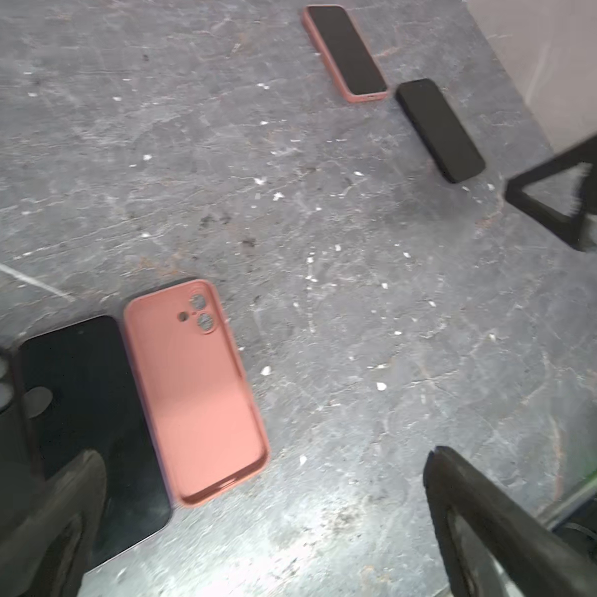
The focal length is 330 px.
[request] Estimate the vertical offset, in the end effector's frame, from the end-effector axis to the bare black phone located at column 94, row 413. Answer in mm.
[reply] Down: 96 millimetres
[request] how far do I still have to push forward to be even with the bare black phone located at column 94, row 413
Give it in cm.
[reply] 11.2 centimetres
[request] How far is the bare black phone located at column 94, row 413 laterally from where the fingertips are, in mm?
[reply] Left: 123 millimetres
